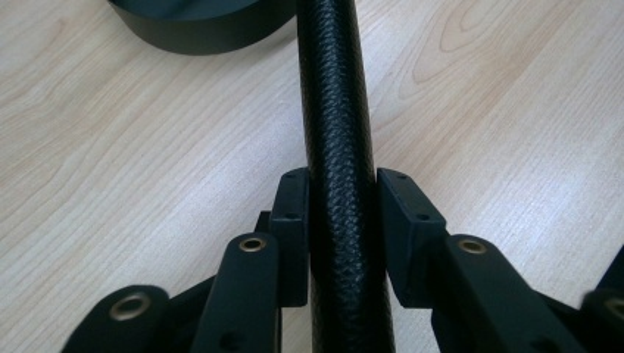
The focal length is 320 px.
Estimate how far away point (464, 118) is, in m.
0.190
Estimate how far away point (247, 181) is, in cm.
18.5
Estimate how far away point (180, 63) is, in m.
0.212
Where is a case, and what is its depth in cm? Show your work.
Location: (334, 111)
Edges: (310, 178), (375, 175)
Span in pixels = √((375 - 310)² + (178 - 175)²) = 65 px
Real span ≈ 2.1 cm
Distance = focal length · real span / span in pixels = 320 · 2.1 / 65 = 10.3 cm
